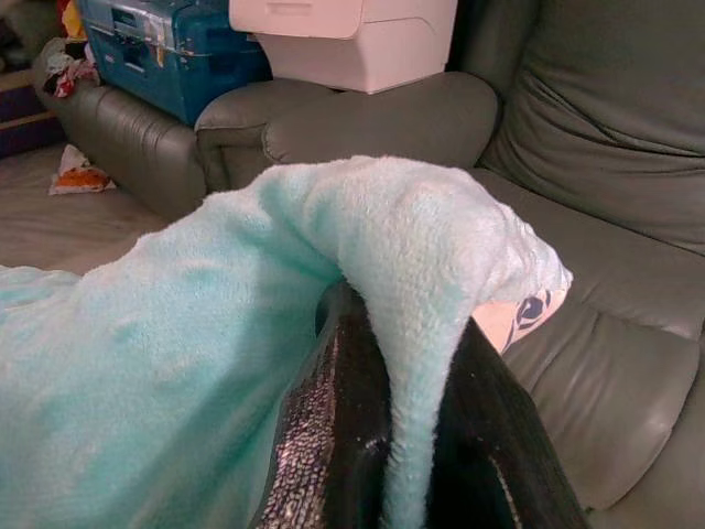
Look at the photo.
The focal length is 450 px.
Out of point [256, 241] and point [557, 163], closest to the camera is point [256, 241].
Out of point [322, 284] and point [538, 118], closest to the camera is point [322, 284].
Out of point [404, 168] and point [571, 50], closest to the camera is point [404, 168].
